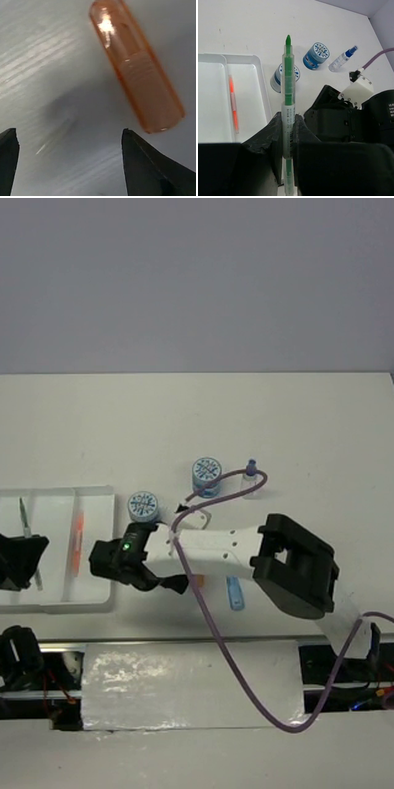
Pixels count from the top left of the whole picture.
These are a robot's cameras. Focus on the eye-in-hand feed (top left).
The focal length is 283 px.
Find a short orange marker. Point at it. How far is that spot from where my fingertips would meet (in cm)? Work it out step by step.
Where the fingertips would meet: pixel (69, 137), depth ≈ 14.9 cm
Short orange marker: pixel (136, 64), depth ≈ 15.8 cm
Ahead = object depth − fingertip depth = 15.8 − 14.9 = 0.9 cm
Right of the fingertips ≈ 3.8 cm
Down from the fingertips ≈ -4.0 cm
Distance = √(ahead² + right² + down²) = √(0.9² + 3.8² + (-4.0)²) = 5.6 cm
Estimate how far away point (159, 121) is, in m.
0.162
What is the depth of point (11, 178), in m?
0.134
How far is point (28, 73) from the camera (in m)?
0.174
